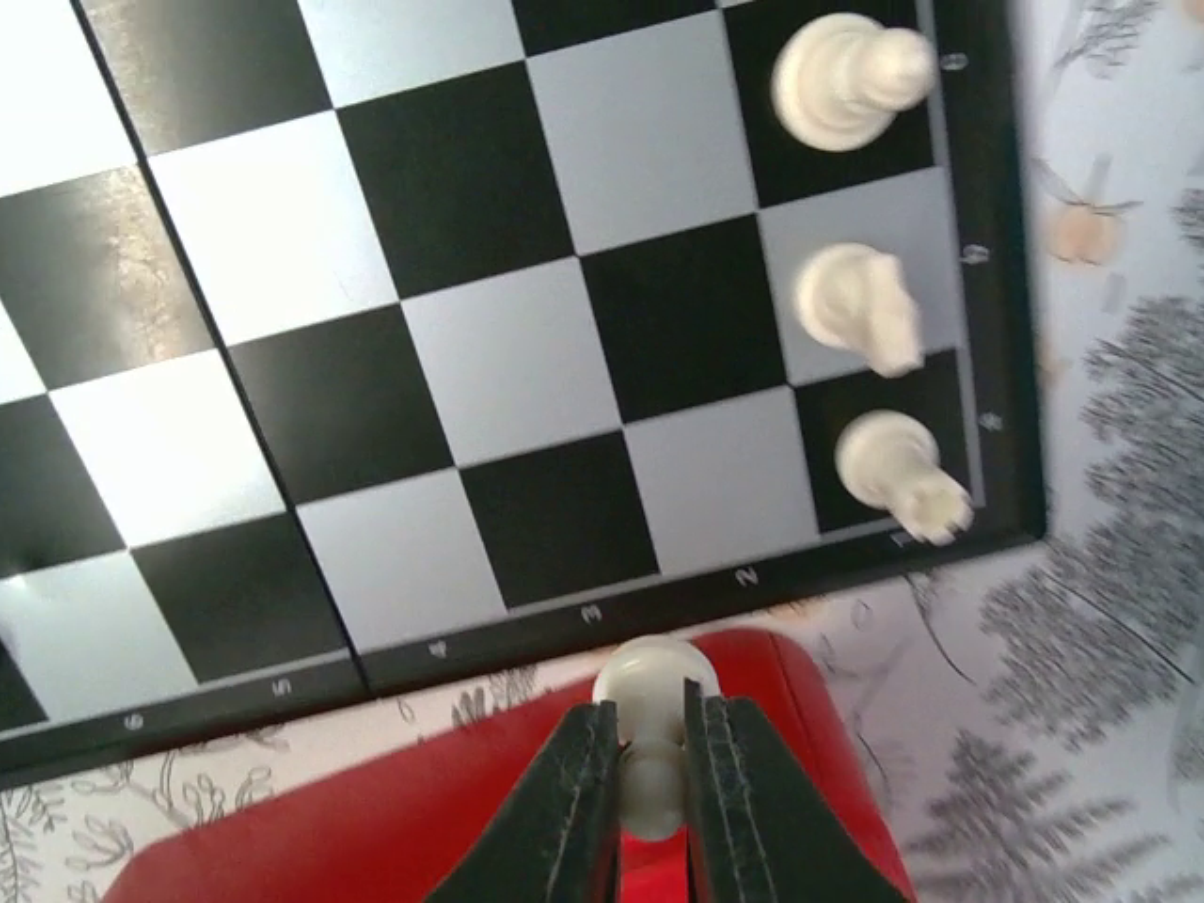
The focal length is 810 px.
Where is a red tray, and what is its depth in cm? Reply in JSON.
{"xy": [414, 828], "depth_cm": 16.0}
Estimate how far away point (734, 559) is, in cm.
15.9
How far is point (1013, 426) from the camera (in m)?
0.153
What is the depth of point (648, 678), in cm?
9.5
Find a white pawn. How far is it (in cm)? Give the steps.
Location: (655, 676)
Opposite edges: (621, 820), (670, 636)
Span in pixels = sqrt((670 - 621)^2 + (820 - 636)^2) = 190 px
Actual span: about 2.2 cm
Distance = focal length * actual span / span in pixels = 810 * 2.2 / 190 = 9.4 cm
